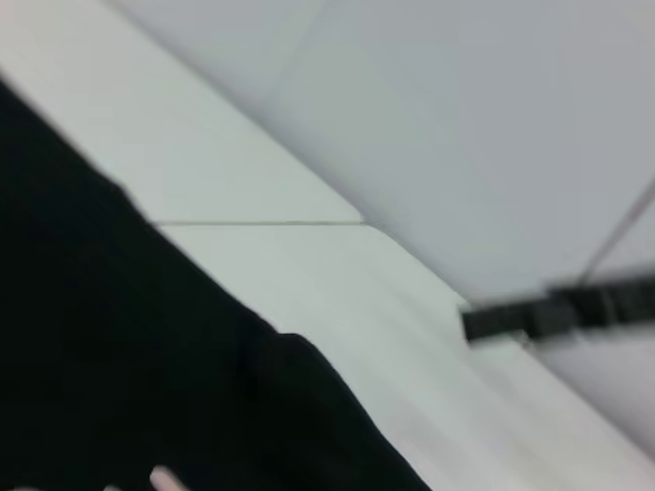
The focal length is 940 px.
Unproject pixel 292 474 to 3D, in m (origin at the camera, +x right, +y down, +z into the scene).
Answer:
(-0.017, 0.111, 0.458)

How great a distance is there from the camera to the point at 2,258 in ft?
1.511

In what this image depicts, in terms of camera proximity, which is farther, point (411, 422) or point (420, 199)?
point (420, 199)

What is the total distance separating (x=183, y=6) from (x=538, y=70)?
39.7cm

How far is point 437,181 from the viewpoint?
93.7cm

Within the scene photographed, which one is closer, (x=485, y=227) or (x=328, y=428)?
(x=328, y=428)

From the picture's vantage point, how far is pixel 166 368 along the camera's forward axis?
468mm

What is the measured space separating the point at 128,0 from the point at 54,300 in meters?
0.683

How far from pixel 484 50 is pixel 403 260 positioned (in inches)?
8.44

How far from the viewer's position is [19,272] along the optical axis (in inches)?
18.12

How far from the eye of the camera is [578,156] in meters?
0.880

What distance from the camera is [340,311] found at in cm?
69.3

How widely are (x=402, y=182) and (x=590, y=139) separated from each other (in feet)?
0.597

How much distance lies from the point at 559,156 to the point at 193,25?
16.59 inches

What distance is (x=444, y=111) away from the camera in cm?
92.9

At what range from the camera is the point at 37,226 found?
1.675 feet

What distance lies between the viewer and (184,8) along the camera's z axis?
1.035m

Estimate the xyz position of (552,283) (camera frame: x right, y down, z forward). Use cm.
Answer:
(20.6, 3.5, 89.5)

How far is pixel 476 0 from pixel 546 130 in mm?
141

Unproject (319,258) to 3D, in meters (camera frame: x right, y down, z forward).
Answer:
(-0.007, 0.011, 0.758)
